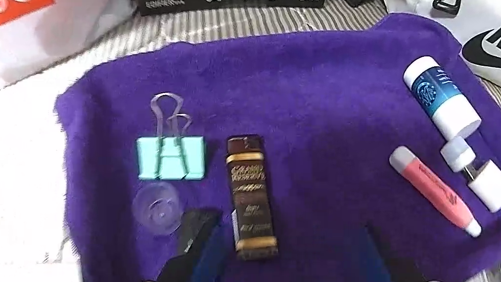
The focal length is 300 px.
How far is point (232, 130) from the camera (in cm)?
21.1
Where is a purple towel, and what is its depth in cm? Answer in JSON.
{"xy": [320, 85], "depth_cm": 24.7}
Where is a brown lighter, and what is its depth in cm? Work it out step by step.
Pixel: (250, 199)
Edges: (231, 199), (268, 196)
Apparent size = sqrt((268 - 231)^2 + (199 - 196)^2) = 37 px
True size: about 2.2 cm
Distance = focal length * true size / apparent size = 300 * 2.2 / 37 = 17.8 cm
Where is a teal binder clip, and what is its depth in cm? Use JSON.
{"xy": [171, 157], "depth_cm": 17.8}
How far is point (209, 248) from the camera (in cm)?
10.3
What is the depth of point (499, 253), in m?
0.152
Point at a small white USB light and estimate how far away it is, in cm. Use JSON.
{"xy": [476, 172], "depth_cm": 20.4}
